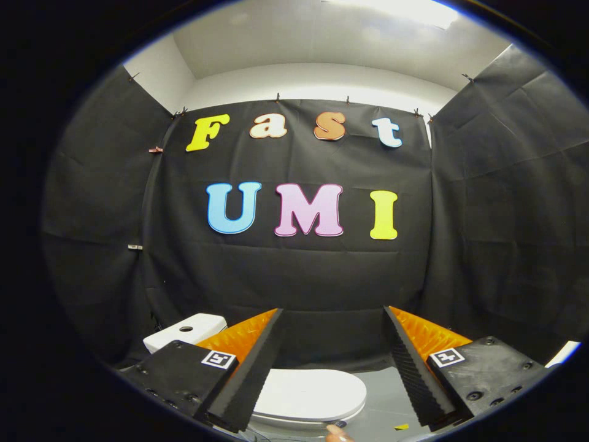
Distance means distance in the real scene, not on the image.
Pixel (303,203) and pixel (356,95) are 123 centimeters apart.
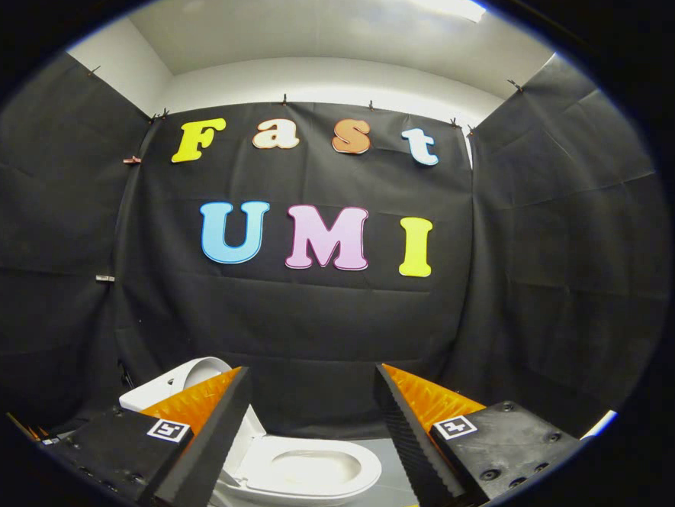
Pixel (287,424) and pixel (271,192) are 131 centimeters apart.
